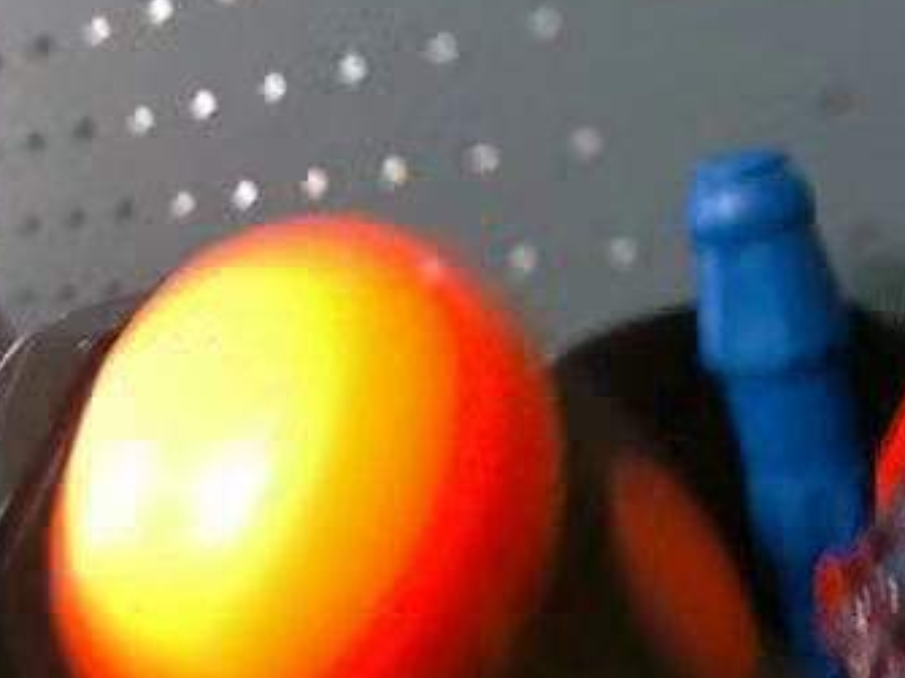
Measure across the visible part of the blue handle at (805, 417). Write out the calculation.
Real size: about 1.7 cm
Opposite edges: (738, 438), (852, 404)
Apparent size = sqrt((852 - 738)^2 + (438 - 404)^2) = 119 px
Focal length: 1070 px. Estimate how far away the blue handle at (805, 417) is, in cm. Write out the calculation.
Distance from the camera = focal length * real size / apparent size = 1070 * 1.7 / 119 = 15.3 cm
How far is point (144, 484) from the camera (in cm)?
6.8
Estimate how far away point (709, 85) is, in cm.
20.7
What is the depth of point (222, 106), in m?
0.282
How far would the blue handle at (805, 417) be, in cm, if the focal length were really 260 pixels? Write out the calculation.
Distance from the camera = focal length * real size / apparent size = 260 * 1.7 / 119 = 3.7 cm
